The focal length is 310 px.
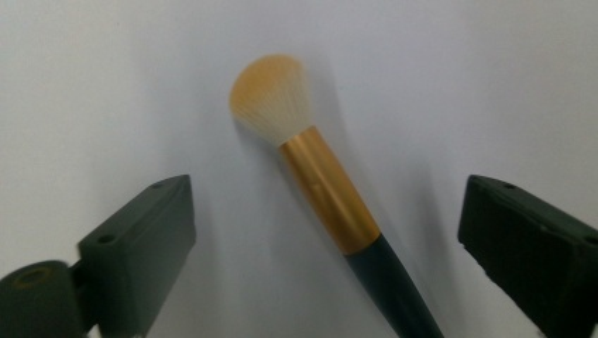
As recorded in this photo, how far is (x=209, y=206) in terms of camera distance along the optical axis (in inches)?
4.97

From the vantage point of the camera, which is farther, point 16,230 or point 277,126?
point 16,230

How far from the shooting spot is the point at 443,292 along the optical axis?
0.120 m

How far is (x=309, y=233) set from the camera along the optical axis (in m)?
0.123

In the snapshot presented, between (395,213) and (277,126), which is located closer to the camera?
(277,126)

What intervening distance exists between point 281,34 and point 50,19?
0.324 ft

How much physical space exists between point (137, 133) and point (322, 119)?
0.077 metres

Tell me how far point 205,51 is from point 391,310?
0.122 m

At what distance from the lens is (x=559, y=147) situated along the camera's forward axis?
0.114m

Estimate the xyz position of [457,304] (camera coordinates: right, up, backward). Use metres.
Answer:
(0.063, -0.054, -0.120)

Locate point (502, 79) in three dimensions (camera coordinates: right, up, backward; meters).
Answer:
(0.077, 0.034, -0.115)

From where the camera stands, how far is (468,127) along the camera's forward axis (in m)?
0.116

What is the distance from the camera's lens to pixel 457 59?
0.116 m

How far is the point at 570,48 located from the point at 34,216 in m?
0.226

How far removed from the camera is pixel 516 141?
0.115 metres

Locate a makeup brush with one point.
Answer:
(327, 190)

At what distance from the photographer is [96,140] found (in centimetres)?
12.9

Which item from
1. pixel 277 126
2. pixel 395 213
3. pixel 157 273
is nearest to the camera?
pixel 157 273
